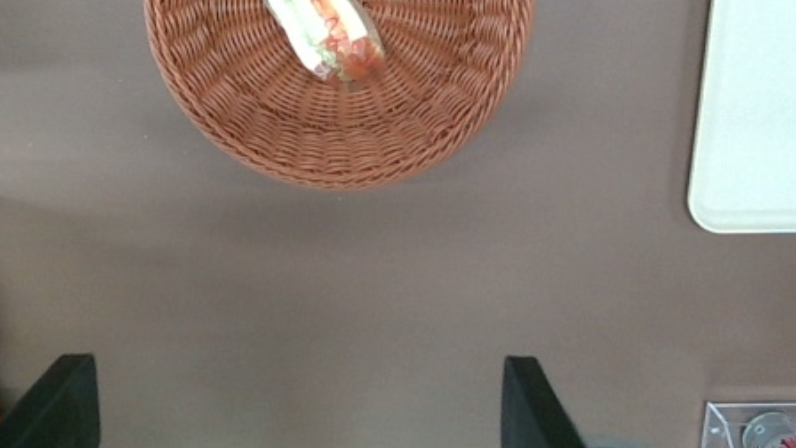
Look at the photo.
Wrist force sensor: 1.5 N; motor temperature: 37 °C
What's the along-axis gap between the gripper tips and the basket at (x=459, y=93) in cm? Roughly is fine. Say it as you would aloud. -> forty centimetres
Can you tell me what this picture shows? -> A grey surface seen from above holds a brown woven basket with a clear-wrapped item in it, a pale tray-like object at the right, part of a clear container in the lower right corner, and two dark gripper fingers at the bottom edge.
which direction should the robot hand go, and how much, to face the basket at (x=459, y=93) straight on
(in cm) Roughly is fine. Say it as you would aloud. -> right by ten centimetres, up by three centimetres
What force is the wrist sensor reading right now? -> 1.5 N
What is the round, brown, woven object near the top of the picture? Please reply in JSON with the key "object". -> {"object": "basket"}
